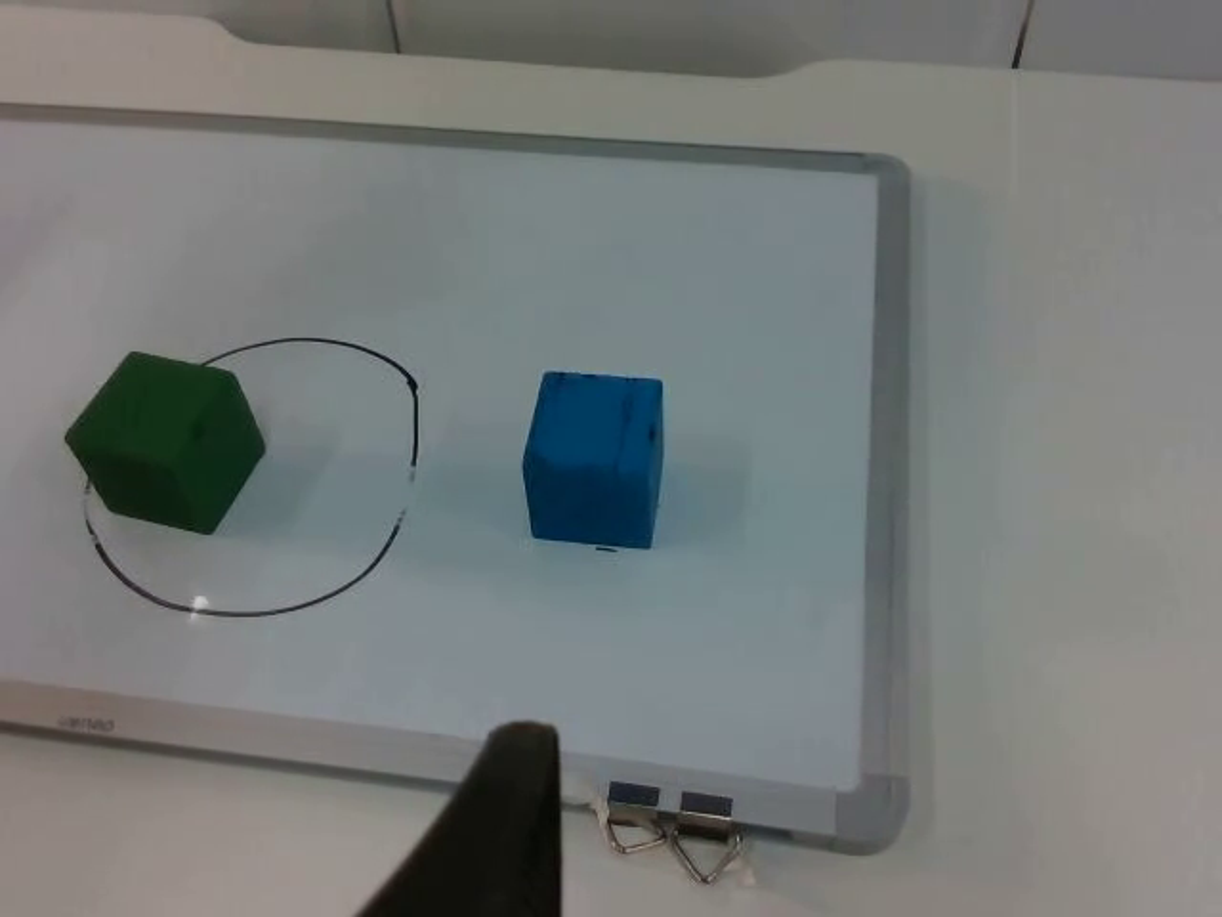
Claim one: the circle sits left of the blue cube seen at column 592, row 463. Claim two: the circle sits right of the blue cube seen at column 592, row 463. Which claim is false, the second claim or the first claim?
the second claim
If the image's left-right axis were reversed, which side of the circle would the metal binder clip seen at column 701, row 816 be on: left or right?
left
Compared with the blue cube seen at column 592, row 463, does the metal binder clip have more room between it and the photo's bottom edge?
no
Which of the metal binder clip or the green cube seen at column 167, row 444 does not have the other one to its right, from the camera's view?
the metal binder clip
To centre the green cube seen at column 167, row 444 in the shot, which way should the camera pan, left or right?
left
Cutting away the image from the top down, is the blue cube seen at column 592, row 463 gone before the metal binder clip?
yes
